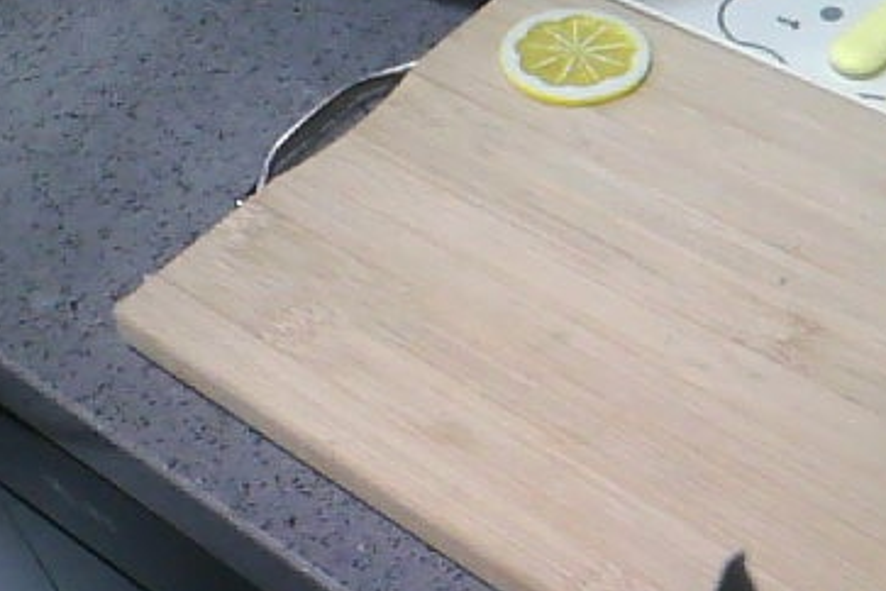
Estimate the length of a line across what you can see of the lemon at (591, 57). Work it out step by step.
Physical size ≈ 5.8 cm
Edge pixels: (499, 57), (650, 57)
Apparent size = 650 - 499 = 151 px
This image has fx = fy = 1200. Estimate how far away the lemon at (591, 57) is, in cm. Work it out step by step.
Depth = focal length · physical size / apparent size = 1200 · 5.8 / 151 = 46.1 cm
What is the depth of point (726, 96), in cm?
45.2
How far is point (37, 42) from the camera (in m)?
0.502
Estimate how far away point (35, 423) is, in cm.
41.6
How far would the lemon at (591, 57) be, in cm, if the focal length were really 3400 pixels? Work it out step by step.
Depth = focal length · physical size / apparent size = 3400 · 5.8 / 151 = 130.6 cm
